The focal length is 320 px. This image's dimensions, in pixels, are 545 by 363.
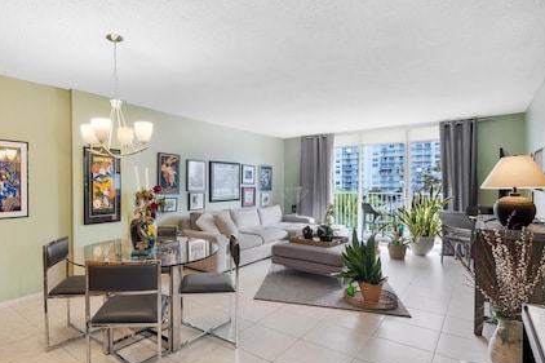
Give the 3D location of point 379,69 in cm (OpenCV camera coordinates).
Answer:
(101, -112, 342)

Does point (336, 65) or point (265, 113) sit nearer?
point (336, 65)

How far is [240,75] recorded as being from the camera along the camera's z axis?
3.42 meters

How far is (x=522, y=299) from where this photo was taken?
2225 mm

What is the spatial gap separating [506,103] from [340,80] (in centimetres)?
289

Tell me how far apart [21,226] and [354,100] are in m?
4.41

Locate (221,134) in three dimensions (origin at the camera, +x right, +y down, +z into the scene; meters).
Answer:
(-1.02, -0.88, 6.03)

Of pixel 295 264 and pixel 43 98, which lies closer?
pixel 43 98

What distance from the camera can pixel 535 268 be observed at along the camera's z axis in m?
2.65

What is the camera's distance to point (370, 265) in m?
3.55

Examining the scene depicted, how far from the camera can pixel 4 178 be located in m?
2.93

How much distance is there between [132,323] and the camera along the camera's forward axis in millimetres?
1851

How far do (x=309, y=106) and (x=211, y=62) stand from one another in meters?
2.21

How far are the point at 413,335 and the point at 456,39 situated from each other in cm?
246

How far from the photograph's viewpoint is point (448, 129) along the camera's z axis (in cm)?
633

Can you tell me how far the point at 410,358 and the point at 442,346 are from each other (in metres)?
0.40

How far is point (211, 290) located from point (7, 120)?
2778 mm

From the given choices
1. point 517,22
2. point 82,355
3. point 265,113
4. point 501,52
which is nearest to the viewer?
point 82,355

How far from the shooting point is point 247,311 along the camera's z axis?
3.21 meters

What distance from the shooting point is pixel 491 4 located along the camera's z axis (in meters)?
2.33

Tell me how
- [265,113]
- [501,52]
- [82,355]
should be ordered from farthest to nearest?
[265,113], [501,52], [82,355]

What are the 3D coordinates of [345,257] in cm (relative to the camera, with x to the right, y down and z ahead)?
(76, 85, 369)

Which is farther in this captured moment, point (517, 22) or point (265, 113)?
point (265, 113)
